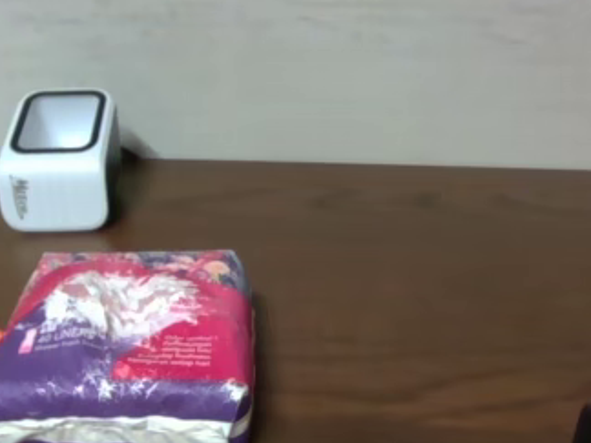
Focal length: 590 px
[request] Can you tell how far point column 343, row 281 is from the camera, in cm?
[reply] 42.8
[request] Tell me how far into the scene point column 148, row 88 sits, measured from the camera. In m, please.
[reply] 0.577
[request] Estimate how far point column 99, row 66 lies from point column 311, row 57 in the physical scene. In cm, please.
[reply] 20.3
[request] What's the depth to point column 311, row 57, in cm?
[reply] 55.8
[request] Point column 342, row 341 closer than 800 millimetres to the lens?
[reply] yes
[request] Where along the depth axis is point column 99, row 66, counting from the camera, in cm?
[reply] 56.8
